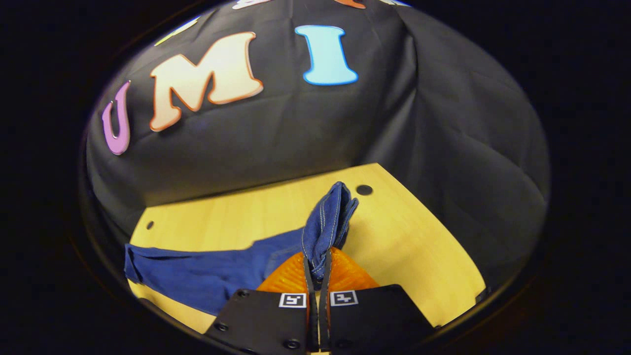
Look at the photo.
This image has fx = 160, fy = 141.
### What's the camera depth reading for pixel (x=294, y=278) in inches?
3.4 in

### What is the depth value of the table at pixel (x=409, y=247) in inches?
11.8 in

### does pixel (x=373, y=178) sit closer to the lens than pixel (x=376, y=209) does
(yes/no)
No

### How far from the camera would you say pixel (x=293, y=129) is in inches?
20.0 in

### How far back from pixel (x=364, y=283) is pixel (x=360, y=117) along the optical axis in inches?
19.0 in

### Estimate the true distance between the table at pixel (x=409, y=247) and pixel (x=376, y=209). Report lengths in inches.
6.4 in

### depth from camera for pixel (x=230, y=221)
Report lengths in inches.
17.0 in

